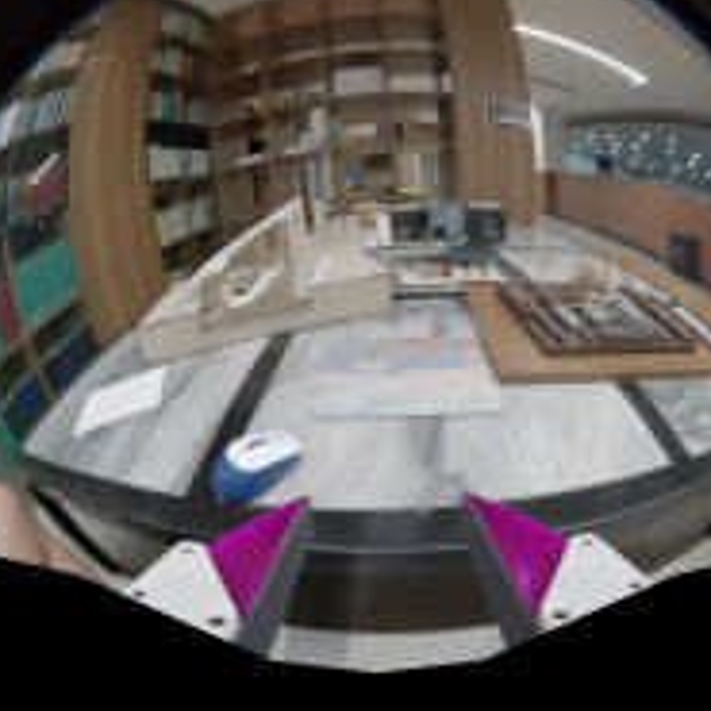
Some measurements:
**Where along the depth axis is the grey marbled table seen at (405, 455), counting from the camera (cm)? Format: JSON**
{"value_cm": 35.2}

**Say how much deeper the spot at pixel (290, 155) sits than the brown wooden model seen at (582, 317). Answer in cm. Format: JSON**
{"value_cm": 207.0}

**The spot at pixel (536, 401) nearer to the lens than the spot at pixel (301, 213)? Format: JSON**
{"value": true}

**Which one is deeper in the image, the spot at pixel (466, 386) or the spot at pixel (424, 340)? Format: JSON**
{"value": "spot at pixel (424, 340)"}

